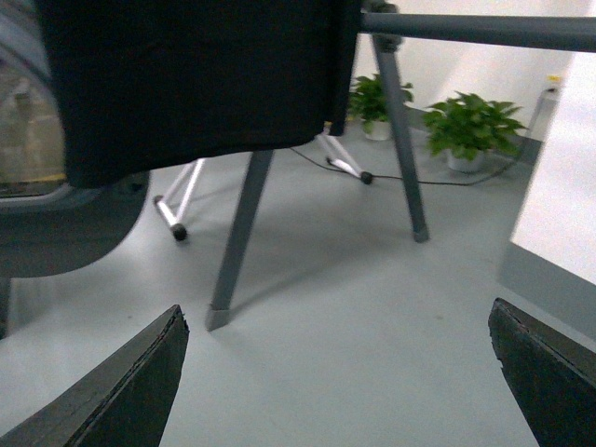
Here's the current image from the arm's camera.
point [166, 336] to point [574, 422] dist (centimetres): 8.8
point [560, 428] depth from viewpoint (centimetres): 7.7
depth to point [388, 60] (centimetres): 82.0
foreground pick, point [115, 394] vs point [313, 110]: point [115, 394]
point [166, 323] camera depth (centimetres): 8.9
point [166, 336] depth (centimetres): 8.6
